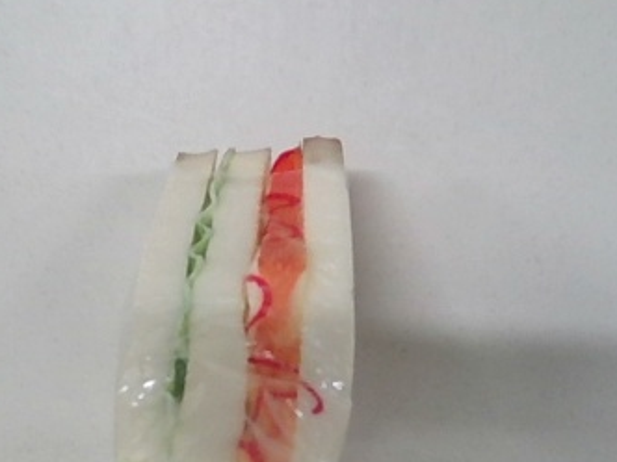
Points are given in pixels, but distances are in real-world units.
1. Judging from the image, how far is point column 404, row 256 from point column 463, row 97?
Close to 54 mm.
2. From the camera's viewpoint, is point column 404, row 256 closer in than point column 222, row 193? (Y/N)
N
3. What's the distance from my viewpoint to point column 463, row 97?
235 mm, roughly.
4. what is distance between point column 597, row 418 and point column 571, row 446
Roughly 13 mm.
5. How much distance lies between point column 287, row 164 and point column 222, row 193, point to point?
Around 21 mm.
